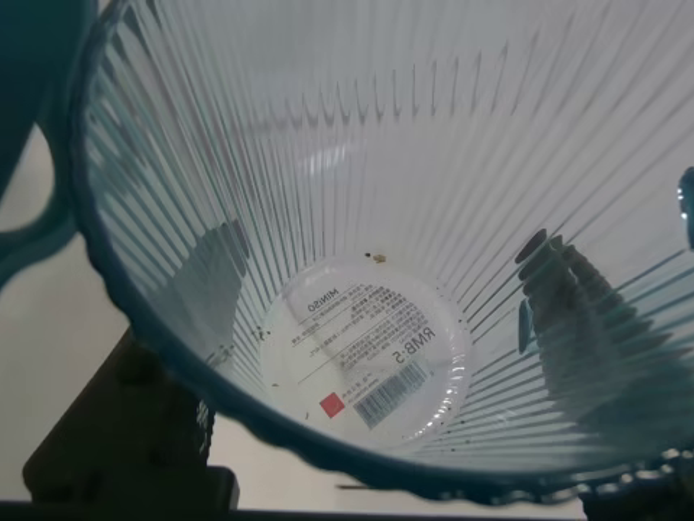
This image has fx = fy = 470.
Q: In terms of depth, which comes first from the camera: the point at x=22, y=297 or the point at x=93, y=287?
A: The point at x=22, y=297.
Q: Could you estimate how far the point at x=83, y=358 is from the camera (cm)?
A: 23.2 cm.
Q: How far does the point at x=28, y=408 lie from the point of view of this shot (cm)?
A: 20.0 cm.
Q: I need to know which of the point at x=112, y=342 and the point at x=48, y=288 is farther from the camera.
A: The point at x=112, y=342.
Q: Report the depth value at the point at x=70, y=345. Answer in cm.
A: 22.5 cm.
